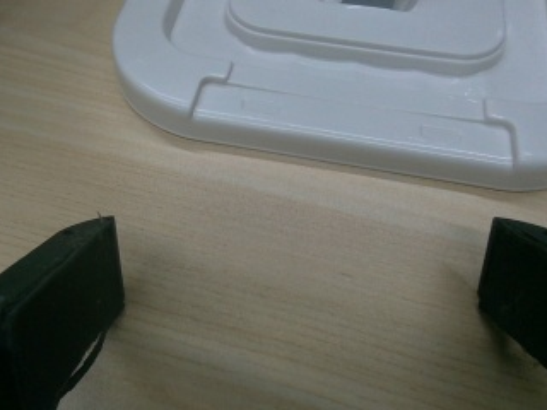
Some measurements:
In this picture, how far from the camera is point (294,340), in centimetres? 9.4 centimetres
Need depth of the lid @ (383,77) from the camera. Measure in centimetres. 12.8 centimetres
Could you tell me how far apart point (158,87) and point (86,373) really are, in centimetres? 8.2 centimetres
